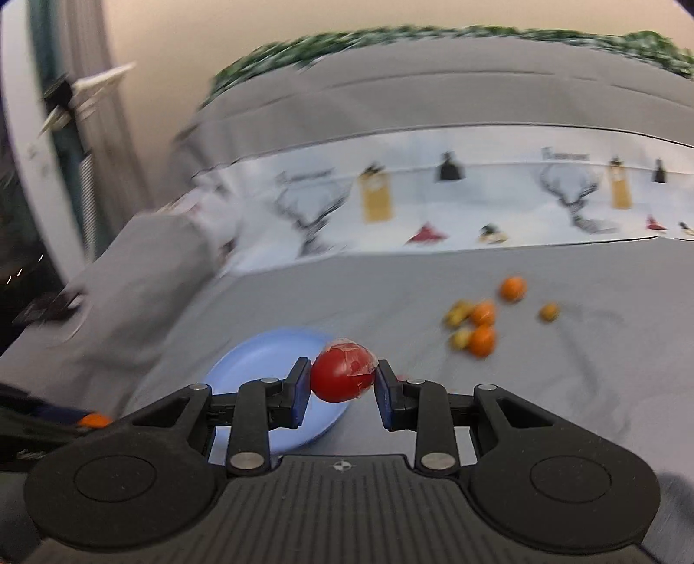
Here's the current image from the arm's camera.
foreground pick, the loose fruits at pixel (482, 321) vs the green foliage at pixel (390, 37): the loose fruits
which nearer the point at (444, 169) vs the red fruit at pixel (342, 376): the red fruit at pixel (342, 376)
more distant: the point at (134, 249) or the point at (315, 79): the point at (315, 79)
